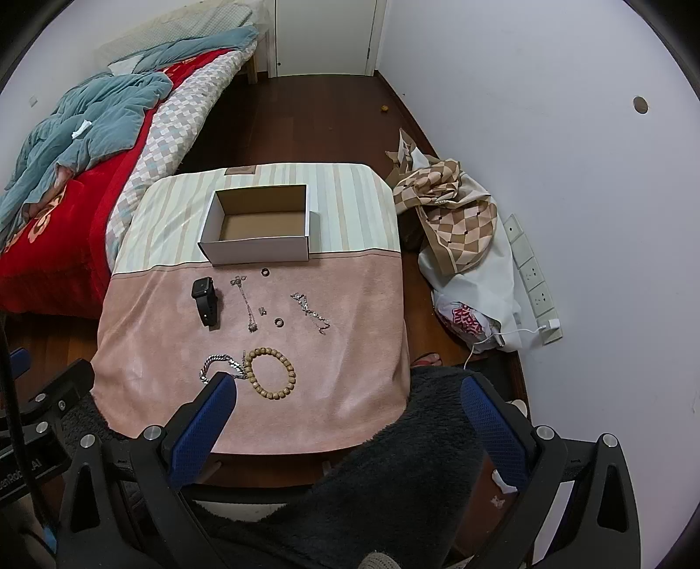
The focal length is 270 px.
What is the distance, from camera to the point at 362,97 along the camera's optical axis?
5.189ft

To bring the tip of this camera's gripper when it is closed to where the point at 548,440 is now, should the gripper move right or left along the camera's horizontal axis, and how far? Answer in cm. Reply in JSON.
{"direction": "right", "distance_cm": 6.1}

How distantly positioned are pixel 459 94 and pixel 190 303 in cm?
128.1

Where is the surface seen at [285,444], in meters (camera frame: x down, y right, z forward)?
(0.206, -0.087, 0.330)

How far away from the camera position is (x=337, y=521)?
0.237 m

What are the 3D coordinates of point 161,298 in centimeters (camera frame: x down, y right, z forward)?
(0.1, -33.0, 39.5)

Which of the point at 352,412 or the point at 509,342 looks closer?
the point at 352,412

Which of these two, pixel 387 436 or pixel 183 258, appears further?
pixel 183 258

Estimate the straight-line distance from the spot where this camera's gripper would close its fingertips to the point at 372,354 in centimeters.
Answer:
27.5

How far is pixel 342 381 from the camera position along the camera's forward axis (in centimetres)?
37.6

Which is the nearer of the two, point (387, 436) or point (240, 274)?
point (387, 436)

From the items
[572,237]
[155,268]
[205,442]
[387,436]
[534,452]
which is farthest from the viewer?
[572,237]

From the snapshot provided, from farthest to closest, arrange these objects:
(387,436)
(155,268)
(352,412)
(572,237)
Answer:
(572,237), (155,268), (352,412), (387,436)

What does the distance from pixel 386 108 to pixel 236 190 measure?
5.157 feet

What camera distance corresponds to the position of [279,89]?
157.2 centimetres

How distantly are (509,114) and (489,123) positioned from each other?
4.92 inches

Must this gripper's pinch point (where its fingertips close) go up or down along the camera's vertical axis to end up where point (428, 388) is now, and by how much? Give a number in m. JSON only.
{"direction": "down", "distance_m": 0.089}

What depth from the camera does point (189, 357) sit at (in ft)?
1.191

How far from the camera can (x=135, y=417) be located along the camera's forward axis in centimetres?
30.5

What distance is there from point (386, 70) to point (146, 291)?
89.68 inches

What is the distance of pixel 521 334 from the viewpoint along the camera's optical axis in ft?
2.553

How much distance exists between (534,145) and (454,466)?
2.840ft

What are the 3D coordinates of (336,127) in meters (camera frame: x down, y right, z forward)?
(-0.996, -0.070, 1.358)

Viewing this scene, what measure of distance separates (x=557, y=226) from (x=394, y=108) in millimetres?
1514

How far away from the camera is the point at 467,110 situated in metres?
0.860

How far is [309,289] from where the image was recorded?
0.431 meters

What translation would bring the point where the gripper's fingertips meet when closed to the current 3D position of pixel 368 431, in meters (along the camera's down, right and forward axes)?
(0.152, 0.028, 0.217)
